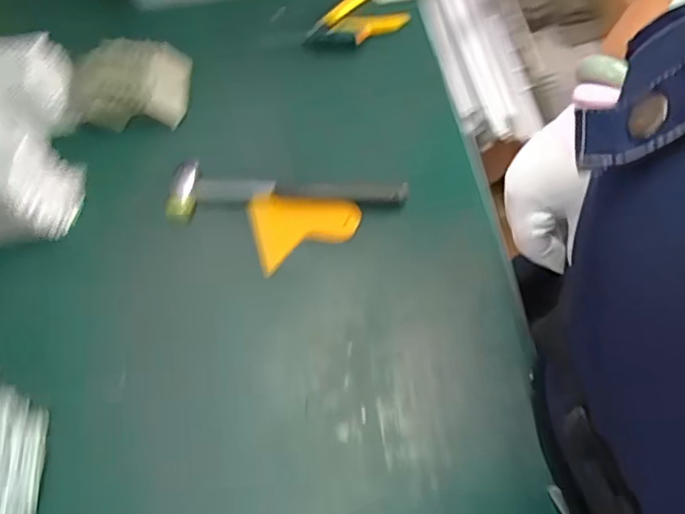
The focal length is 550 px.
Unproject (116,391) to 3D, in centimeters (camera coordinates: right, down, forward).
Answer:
(-24.1, 14.4, 59.1)

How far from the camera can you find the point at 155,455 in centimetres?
57.7

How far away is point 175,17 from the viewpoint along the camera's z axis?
2.374 feet

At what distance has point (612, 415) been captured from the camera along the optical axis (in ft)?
0.865

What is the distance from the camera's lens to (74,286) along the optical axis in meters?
0.588

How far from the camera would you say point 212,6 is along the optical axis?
0.712 metres

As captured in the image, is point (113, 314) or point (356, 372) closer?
point (356, 372)

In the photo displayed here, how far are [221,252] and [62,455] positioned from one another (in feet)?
0.846

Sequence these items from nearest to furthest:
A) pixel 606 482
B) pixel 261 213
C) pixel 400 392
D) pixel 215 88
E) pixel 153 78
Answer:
pixel 606 482 < pixel 400 392 < pixel 261 213 < pixel 153 78 < pixel 215 88

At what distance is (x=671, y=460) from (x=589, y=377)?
0.090 meters

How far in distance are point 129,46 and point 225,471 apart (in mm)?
475

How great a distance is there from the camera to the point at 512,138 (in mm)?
805

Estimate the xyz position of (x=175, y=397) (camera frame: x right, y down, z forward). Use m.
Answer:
(-0.181, 0.152, 0.601)

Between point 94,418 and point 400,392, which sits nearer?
point 400,392

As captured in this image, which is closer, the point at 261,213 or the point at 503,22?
the point at 261,213

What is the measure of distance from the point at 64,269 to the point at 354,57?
0.409 meters

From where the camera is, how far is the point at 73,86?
1.972ft

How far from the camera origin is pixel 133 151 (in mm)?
620

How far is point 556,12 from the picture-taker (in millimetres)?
1087

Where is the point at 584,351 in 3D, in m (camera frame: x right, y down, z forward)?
(0.128, 0.050, 0.292)

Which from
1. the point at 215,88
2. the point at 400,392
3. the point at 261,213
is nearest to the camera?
the point at 400,392

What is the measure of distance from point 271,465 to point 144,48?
47.2 cm

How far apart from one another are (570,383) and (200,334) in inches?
16.20
